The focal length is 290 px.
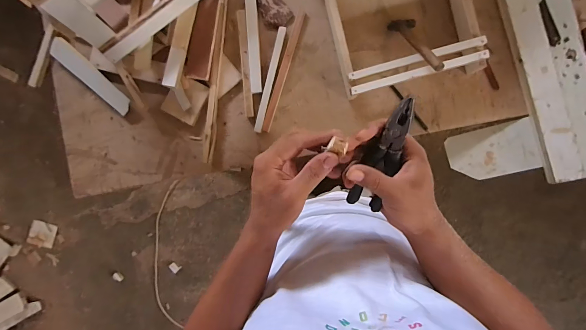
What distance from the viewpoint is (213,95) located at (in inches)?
27.34

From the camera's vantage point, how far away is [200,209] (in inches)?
60.23

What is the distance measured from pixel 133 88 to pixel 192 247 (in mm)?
1074

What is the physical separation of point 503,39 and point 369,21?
302 millimetres

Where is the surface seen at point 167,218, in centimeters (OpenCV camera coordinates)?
(-65.1, 27.7, 151.5)

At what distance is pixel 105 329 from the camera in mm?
1695

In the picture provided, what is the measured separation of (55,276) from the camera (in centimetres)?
165.5

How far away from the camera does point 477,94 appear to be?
26.34 inches

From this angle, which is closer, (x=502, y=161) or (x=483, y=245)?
(x=502, y=161)

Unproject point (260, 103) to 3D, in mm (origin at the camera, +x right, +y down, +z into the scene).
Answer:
(-78, -146, 698)

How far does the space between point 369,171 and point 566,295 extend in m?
1.69

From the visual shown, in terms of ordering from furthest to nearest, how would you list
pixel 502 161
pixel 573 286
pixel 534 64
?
pixel 573 286 > pixel 502 161 > pixel 534 64

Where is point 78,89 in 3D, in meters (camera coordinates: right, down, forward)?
(-0.530, -0.186, 0.724)

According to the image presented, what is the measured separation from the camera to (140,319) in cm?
163.0

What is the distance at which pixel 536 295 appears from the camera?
1.34 m

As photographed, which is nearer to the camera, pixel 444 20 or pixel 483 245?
pixel 444 20

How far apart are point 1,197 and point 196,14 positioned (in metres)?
1.83

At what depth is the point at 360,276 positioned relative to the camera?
0.36m

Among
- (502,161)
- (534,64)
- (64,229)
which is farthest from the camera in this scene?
(64,229)

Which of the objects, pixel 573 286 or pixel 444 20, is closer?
pixel 444 20

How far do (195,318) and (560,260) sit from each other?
166.3 centimetres

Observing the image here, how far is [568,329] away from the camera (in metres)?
1.37

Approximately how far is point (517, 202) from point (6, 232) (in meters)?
2.65
